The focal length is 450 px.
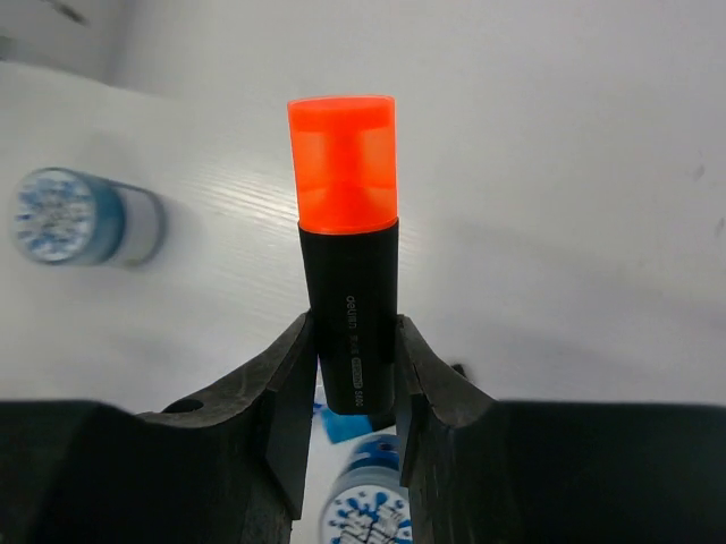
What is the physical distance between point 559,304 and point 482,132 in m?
0.128

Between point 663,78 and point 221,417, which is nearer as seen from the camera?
point 221,417

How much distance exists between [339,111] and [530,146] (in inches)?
9.14

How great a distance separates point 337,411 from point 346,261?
0.060 meters

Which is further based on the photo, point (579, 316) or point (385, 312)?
point (579, 316)

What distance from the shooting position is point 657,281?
0.286 metres

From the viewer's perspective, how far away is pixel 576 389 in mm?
294

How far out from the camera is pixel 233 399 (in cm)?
7.9

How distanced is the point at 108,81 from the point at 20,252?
16.0 cm

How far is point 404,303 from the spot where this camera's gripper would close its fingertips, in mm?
167

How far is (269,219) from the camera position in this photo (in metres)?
0.330

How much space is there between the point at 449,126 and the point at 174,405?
0.907ft

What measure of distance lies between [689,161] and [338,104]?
0.909 ft

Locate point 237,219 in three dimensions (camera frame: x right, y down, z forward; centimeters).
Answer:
(-10.2, -3.7, 33.5)

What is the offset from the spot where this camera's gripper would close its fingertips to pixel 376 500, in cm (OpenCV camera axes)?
(0.8, 11.0, 9.8)

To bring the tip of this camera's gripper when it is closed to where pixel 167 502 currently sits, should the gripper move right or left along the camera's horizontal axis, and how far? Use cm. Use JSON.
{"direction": "left", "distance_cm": 1.6}

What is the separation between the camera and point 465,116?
30.6 centimetres

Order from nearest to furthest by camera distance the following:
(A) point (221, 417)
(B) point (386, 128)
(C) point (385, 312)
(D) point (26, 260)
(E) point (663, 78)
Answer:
(A) point (221, 417) < (B) point (386, 128) < (C) point (385, 312) < (E) point (663, 78) < (D) point (26, 260)

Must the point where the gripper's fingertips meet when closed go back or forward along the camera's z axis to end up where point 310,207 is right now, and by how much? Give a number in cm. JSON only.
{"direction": "back", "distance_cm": 3.3}

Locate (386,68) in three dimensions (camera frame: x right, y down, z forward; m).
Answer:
(0.009, -0.143, 0.316)

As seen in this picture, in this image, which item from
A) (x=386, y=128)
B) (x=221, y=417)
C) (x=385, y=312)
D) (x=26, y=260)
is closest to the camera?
(x=221, y=417)

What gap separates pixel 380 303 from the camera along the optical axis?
0.131m

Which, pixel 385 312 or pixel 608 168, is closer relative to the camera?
pixel 385 312

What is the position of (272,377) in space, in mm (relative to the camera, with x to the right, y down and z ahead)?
(-20, 22, 90)

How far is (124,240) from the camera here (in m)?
0.305

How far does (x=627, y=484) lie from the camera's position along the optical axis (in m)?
0.030

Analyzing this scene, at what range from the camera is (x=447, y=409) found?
7.4cm
